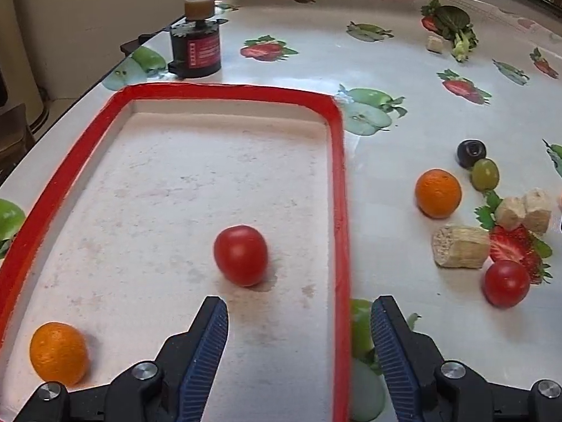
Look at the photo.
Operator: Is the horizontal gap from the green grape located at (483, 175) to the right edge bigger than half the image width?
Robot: No
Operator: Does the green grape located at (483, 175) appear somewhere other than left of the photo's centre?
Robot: Yes
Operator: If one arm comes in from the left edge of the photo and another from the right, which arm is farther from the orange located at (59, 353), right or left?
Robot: Right
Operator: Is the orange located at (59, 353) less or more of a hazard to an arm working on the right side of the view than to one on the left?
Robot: Less
